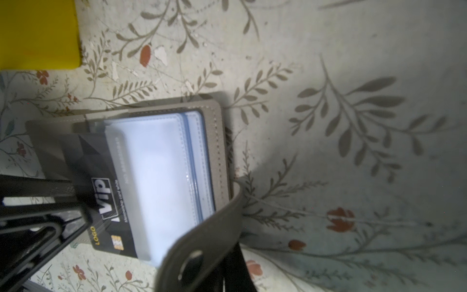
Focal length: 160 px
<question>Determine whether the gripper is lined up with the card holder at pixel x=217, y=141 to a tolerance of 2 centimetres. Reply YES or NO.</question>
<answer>NO</answer>
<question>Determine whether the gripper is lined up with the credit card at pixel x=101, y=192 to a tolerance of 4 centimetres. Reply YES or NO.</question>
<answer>NO</answer>
